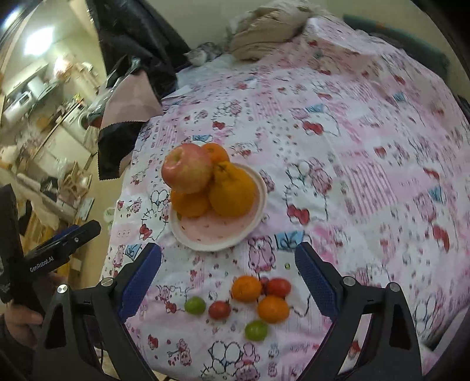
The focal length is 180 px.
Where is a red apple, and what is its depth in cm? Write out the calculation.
Location: (186, 168)
Edges: (176, 191), (199, 146)
Size in the image = sqrt((199 - 176)^2 + (191 - 146)^2) = 51 px
Actual size ≈ 7.8 cm
Distance = focal length * actual size / size in the image = 180 * 7.8 / 51 = 27.5 cm
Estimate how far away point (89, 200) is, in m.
1.526
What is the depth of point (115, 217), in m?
0.449
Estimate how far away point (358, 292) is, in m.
0.057
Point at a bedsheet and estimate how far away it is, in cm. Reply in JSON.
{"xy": [354, 137], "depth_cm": 30.9}
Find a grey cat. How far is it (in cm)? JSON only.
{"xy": [206, 52], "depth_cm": 99.9}
